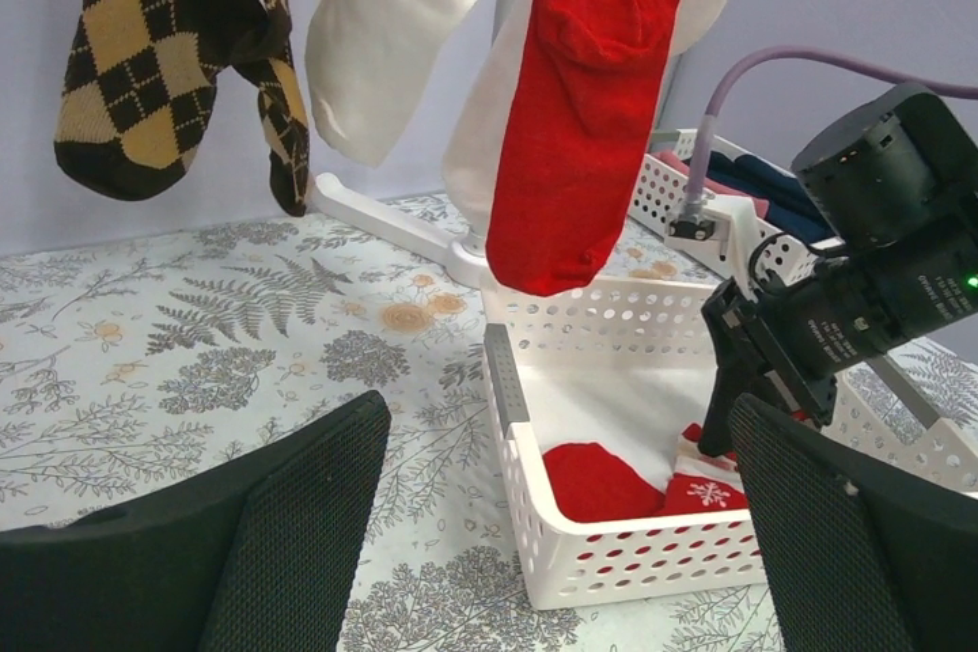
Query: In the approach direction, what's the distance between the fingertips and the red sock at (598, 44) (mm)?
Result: Around 153 millimeters.
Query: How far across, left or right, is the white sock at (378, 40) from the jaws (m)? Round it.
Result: Left by 0.11 meters.
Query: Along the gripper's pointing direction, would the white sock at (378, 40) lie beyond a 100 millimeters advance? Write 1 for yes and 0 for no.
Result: 1
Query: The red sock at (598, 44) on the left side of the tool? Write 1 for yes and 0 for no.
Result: 0
